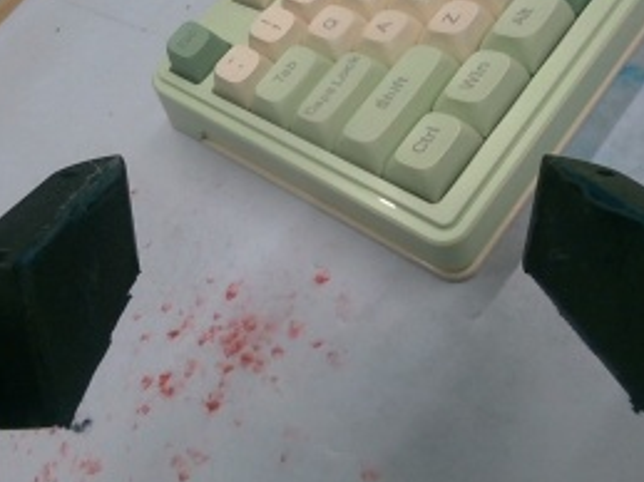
The camera sees the spot at (379, 294) at a depth of 160 mm.
The camera sees the spot at (167, 16) at a depth of 280 mm.
The camera sees the spot at (617, 242) at a depth of 82 mm.
The camera sees the spot at (264, 209) at a depth of 192 mm.
The camera sees the spot at (341, 53) at a depth of 174 mm.
The camera sees the spot at (575, 262) at a depth of 91 mm.
In camera coordinates, the spot at (26, 167) has a depth of 264 mm.
